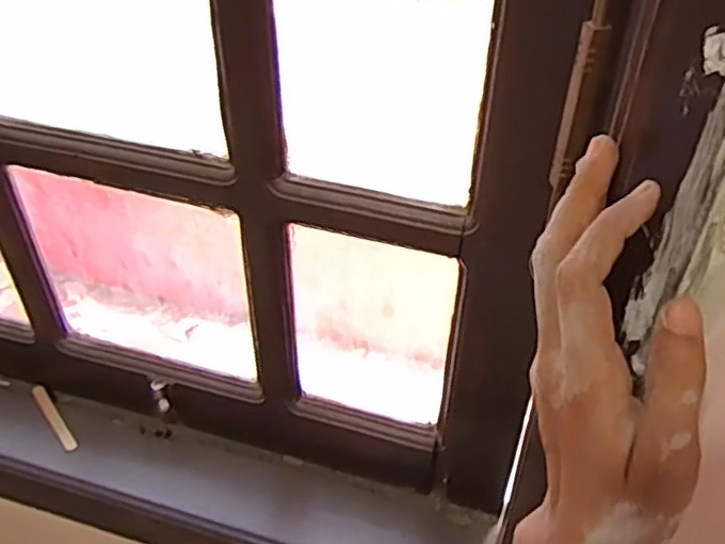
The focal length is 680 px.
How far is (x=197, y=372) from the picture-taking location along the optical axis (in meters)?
0.615

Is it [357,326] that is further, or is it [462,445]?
[357,326]

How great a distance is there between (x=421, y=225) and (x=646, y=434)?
0.214 m

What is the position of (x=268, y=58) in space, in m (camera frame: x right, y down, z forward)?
(-0.054, -0.123, 0.394)

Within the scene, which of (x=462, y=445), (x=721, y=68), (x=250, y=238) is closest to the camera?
(x=721, y=68)

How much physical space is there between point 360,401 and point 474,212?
1.811 m

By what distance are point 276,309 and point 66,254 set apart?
6.702 ft

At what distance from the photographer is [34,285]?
608mm

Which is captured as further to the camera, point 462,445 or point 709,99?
point 462,445

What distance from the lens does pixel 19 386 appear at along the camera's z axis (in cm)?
71.2

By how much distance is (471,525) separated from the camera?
22.38 inches

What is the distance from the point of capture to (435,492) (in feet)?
1.965

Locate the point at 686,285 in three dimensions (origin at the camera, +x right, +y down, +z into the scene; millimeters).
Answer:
(137, 6, 284)

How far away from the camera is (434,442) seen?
56.0cm

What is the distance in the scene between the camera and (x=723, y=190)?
0.255 meters

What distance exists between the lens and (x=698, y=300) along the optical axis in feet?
0.930

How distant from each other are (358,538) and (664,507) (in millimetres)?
374

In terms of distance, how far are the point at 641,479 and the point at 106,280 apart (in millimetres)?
2382

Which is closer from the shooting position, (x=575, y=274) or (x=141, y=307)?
(x=575, y=274)

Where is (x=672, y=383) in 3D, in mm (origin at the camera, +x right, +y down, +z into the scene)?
(107, 39, 232)

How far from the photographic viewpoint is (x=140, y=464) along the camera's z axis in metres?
0.615

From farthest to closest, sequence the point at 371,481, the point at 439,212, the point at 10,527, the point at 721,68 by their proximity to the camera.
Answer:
the point at 10,527
the point at 371,481
the point at 439,212
the point at 721,68

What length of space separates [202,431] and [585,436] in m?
0.471
